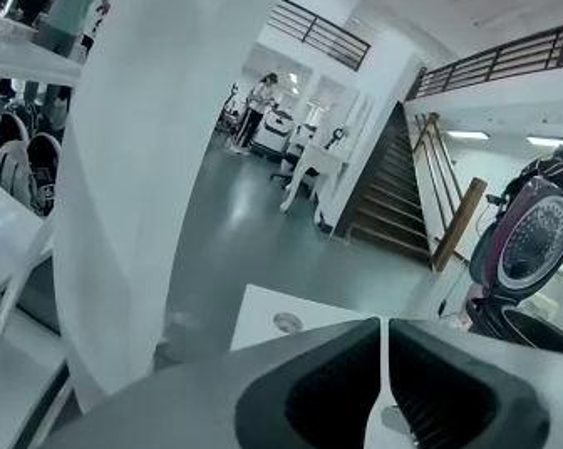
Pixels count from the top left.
Question: From the camera, how far is the cooker at (533,252)?
a. 36 cm b. 58 cm
Answer: a

Question: how far away is the point at (344,252) from the camera in this shot
a. 507 cm b. 246 cm
Answer: b

Question: Answer this for the image: the point at (248,304) closer to the camera than the point at (488,84)?
a. Yes b. No
Answer: a

Question: At what distance from the camera does the point at (411,340) appear?
a. 1 cm b. 8 cm c. 4 cm d. 2 cm
Answer: b

Question: What's the depth of the point at (248,225) in this frame?
a. 1047 cm b. 489 cm c. 229 cm
Answer: c

Question: Work out how far the point at (243,223) is from the camera's viewpoint.
a. 228 cm b. 450 cm c. 115 cm
Answer: a

Question: The point at (411,340) to the cooker at (533,252), how far?
a. 158 cm b. 55 cm c. 94 cm
Answer: b

